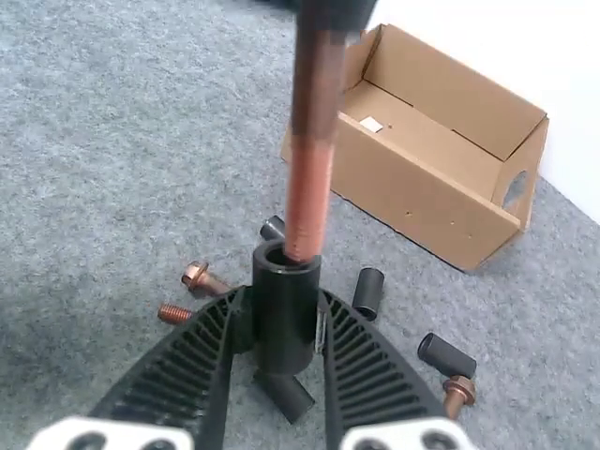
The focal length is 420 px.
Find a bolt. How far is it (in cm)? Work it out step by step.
Location: (459, 388)
Endpoints: (458, 376), (460, 410)
Span in the image = sqrt((460 - 458)^2 + (410 - 376)^2) = 34 px
Actual span: about 2.0 cm
Depth = focal length * actual span / span in the image = 420 * 2.0 / 34 = 24.7 cm
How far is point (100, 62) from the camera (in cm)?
36.7
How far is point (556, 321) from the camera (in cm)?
34.5
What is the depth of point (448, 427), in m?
0.076
